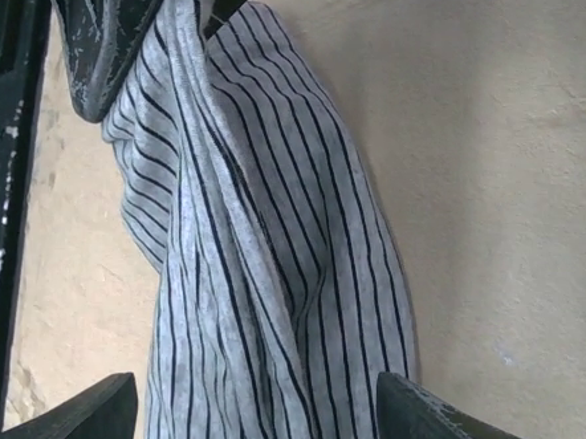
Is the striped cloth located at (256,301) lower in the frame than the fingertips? no
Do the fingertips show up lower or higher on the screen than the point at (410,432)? higher
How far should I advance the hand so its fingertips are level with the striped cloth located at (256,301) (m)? 0.017 metres
